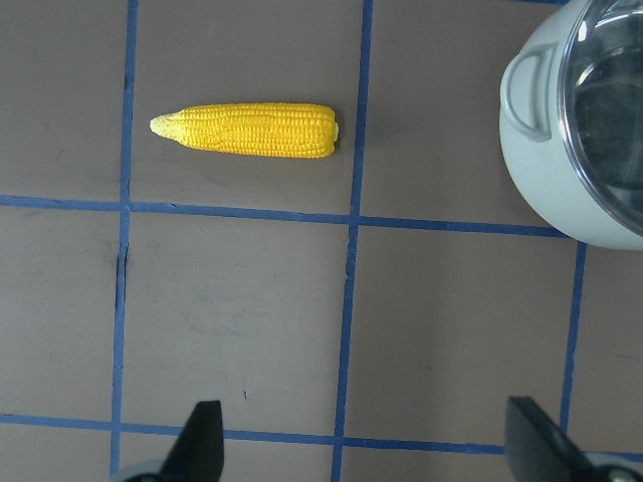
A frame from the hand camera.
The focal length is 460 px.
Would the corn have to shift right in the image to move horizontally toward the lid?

yes

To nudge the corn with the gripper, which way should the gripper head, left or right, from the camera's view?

left

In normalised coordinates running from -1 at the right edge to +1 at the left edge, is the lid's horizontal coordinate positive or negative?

negative

